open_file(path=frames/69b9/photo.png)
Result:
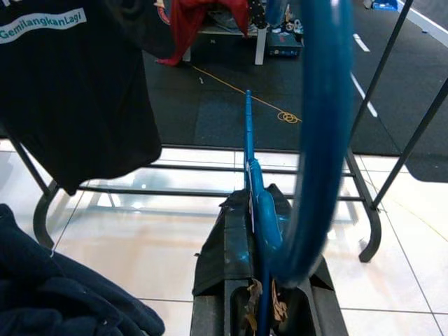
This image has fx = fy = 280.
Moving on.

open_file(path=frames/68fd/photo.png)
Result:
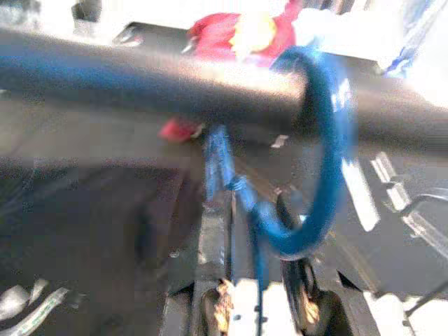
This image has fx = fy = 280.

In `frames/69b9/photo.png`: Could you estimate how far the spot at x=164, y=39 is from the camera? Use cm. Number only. 63.5
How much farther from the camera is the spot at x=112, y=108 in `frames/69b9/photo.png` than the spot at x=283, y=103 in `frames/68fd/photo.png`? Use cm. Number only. 58.9
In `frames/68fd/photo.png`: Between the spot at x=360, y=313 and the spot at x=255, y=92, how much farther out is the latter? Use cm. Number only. 4.6
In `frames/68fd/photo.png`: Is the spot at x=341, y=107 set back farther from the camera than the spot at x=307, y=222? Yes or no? yes
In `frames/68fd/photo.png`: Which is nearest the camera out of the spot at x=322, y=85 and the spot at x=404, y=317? spot at x=322, y=85
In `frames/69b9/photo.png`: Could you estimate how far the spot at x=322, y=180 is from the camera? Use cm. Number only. 6.9
